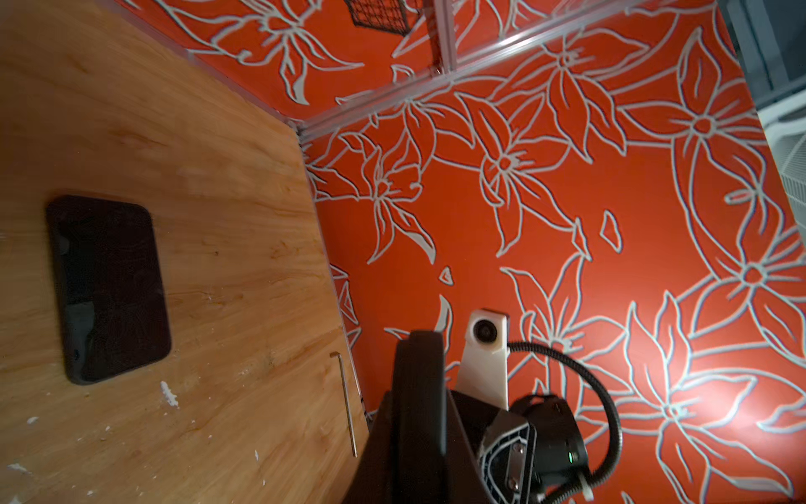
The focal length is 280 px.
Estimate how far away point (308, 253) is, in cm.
59.0
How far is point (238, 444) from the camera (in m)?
0.338
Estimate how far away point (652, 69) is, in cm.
59.4
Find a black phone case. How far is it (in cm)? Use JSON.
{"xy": [109, 288], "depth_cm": 25.4}
